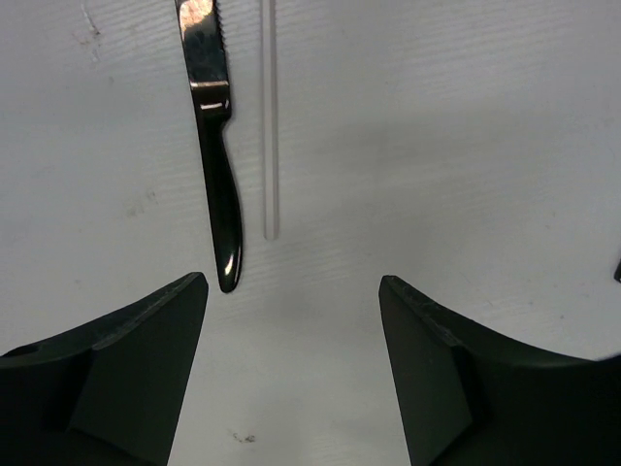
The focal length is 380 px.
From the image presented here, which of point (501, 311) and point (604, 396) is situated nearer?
point (604, 396)

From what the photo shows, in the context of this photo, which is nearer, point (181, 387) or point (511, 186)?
point (181, 387)

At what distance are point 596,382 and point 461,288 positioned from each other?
0.661 feet

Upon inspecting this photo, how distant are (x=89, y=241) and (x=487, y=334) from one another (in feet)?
0.701

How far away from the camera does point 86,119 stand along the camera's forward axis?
0.193m

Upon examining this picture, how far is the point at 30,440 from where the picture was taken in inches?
2.41

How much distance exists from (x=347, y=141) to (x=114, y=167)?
0.126 meters

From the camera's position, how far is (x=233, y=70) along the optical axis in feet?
0.611

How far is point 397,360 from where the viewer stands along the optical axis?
12.6 cm

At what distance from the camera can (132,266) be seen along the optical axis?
0.224 meters

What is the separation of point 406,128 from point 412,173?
24mm

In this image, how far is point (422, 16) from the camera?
7.05 inches

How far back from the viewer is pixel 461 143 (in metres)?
0.201

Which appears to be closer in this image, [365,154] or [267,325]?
[365,154]

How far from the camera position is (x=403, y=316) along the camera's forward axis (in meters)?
0.118

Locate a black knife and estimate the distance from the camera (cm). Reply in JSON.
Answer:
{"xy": [217, 175], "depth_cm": 20.2}

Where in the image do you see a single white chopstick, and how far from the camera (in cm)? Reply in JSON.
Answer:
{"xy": [271, 126], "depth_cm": 19.3}

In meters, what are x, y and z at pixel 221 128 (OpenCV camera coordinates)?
(-0.044, -0.057, 0.195)

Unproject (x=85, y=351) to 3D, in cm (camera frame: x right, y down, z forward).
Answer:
(-4.3, 2.2, 7.3)
